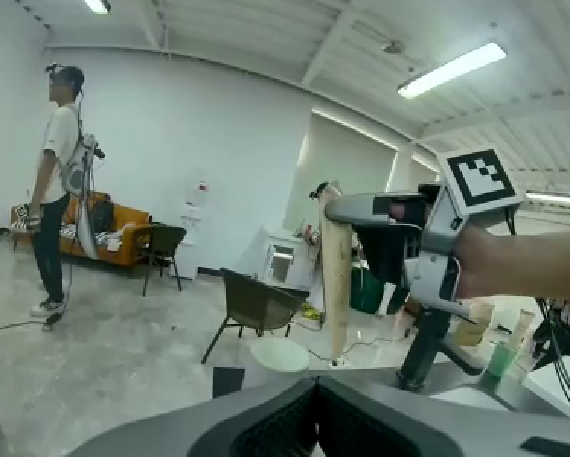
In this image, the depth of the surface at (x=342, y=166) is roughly 3.35 meters.
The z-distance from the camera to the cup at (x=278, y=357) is 0.26 meters.
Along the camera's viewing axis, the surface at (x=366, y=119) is 3.28 meters out.
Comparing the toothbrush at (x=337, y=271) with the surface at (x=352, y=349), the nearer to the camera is the toothbrush at (x=337, y=271).
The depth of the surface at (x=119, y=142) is 2.57 meters.
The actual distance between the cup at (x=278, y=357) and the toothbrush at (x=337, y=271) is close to 0.14 meters.
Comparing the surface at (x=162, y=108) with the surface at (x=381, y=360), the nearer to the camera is the surface at (x=381, y=360).
